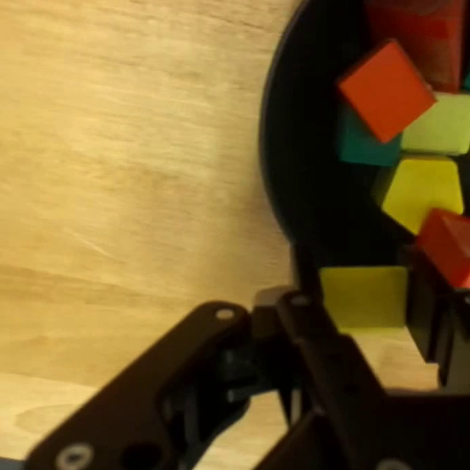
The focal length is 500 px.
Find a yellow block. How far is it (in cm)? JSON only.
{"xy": [364, 296], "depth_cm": 15.8}
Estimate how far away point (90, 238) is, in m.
0.29
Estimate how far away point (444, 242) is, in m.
0.22
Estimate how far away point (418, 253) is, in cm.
15.9
